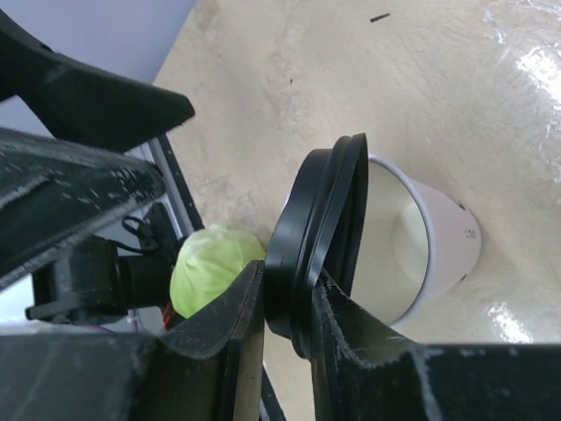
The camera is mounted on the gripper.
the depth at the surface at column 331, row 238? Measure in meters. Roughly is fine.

It's about 0.13 meters away.

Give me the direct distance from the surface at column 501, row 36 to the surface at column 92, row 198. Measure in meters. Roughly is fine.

Best guess: 0.25 meters.

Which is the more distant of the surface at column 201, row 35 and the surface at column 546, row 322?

The surface at column 201, row 35, I'd say.

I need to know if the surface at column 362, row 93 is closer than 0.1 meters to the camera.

Nope.

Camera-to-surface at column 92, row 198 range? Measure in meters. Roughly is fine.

Somewhere near 0.13 meters.

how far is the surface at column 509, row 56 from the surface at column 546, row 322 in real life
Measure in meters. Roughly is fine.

Straight line: 0.16 meters.

